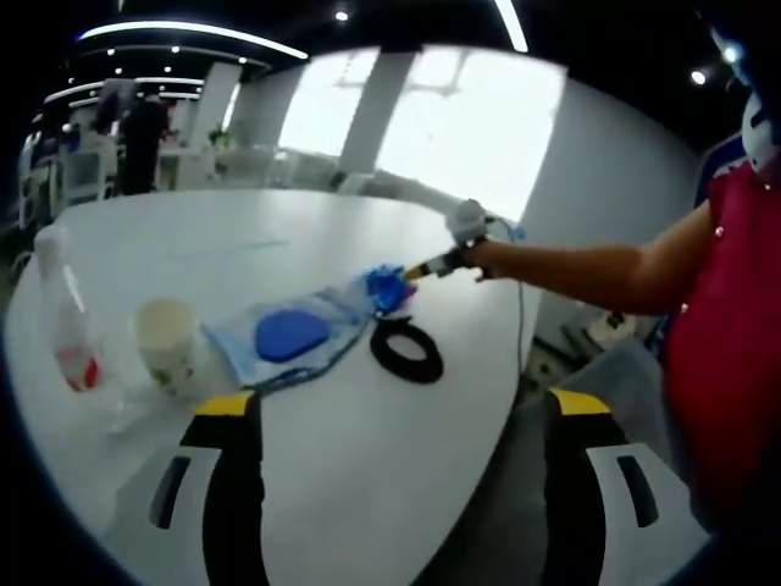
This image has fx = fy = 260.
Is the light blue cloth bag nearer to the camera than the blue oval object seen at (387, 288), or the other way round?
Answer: light blue cloth bag
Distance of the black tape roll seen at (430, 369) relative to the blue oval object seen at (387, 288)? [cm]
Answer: 17.6
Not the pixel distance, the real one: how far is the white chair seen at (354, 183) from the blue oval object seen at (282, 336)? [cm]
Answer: 141.7
